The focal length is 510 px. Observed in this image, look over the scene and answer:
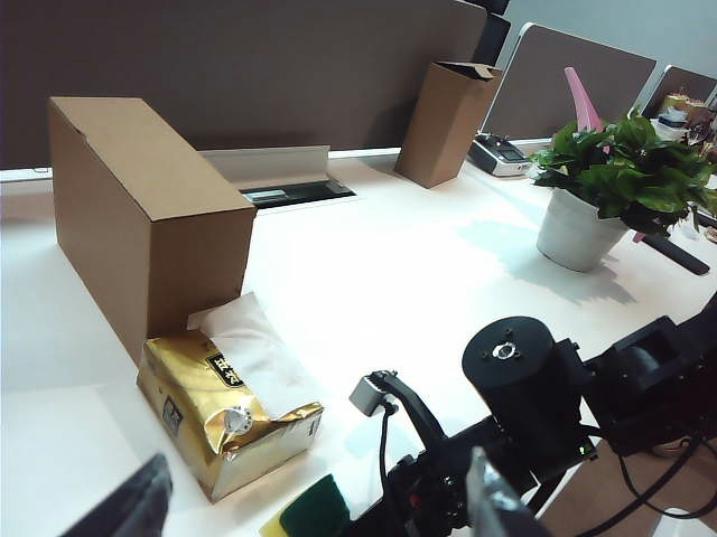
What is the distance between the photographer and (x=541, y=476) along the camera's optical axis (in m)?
0.352

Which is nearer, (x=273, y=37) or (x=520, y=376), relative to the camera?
(x=520, y=376)

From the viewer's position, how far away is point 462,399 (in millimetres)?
577

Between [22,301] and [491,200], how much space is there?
92.0cm

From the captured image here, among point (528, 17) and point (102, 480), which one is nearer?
point (102, 480)

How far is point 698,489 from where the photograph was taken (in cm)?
174.9

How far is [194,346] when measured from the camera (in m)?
0.437

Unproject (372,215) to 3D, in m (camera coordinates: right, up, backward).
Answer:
(0.008, 0.098, -0.905)

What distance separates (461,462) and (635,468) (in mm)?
1721

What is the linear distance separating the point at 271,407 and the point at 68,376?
0.190m

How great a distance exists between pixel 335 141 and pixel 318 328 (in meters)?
0.535

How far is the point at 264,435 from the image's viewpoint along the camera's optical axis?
39.3 centimetres

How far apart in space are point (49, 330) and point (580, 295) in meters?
0.788

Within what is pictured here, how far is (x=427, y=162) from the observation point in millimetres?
1078

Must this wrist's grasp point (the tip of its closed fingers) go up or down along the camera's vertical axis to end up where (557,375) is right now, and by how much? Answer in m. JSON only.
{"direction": "down", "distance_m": 0.027}

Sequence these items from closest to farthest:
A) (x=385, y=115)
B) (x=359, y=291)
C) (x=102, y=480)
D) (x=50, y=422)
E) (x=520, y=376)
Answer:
(x=520, y=376) < (x=102, y=480) < (x=50, y=422) < (x=359, y=291) < (x=385, y=115)

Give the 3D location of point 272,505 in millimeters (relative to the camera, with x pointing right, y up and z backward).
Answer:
(-76, -188, -408)

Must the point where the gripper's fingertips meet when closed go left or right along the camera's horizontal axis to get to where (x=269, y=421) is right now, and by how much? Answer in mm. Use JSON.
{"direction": "left", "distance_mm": 68}

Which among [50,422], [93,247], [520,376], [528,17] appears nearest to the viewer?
[520,376]

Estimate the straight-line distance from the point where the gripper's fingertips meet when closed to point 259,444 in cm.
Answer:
32.3

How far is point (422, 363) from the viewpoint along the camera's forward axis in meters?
0.610

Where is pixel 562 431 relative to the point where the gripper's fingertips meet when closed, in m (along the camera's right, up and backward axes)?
(0.135, -0.067, -0.236)

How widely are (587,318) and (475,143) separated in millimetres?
645

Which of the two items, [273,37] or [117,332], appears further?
[273,37]

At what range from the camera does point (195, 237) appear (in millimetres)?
413

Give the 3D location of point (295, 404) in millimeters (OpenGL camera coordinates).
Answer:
(-61, -113, -428)

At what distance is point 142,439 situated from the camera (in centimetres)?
42.2
